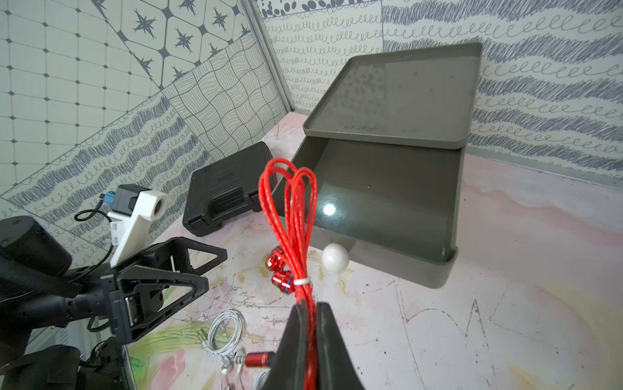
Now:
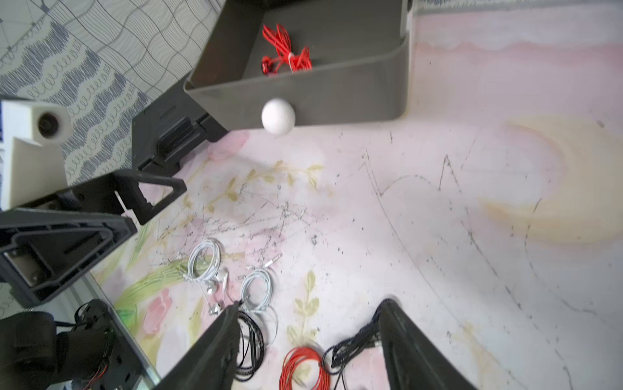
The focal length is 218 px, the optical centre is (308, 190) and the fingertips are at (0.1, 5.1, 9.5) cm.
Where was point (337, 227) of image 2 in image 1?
[360, 341]
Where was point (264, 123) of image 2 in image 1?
[323, 260]
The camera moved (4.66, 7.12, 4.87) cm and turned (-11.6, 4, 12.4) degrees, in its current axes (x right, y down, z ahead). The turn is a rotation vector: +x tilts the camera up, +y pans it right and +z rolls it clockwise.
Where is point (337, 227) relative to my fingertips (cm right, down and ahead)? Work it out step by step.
Match in image 1: (360, 341)
Lens distortion: small, but non-square pixels can throw off triangulation
Depth ≈ 31.3 cm
Right of the camera ≈ 4.2 cm
Down from the camera ≈ 4.9 cm
Offset = (right, down, depth) − fingertips = (4.2, 4.9, 31.3) − (0.1, 5.1, 9.5) = (4.1, -0.2, 21.8) cm
Would the fingertips close on that exact spot? no
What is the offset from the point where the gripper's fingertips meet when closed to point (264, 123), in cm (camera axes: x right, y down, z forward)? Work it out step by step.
Match in image 1: (323, 260)
Lens distortion: small, but non-square pixels can throw off triangulation
Depth ≈ 18.5 cm
Right of the camera ≈ -3.7 cm
Down from the camera ≈ -5.3 cm
Offset = (right, down, depth) − fingertips = (-3.7, -5.3, 18.5) − (0.1, 5.1, 9.5) = (-3.8, -10.4, 9.0) cm
Would the fingertips close on that exact spot? no
